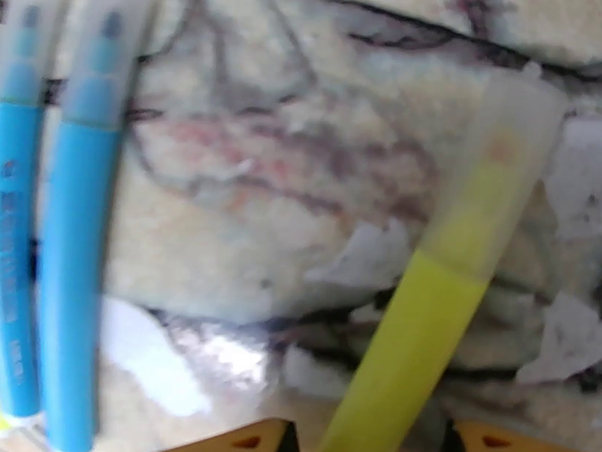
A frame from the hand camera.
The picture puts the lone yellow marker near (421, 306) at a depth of 8.7 centimetres.
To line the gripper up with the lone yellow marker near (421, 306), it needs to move 0.6 centimetres to the right.
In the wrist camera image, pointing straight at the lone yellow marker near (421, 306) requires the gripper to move up.
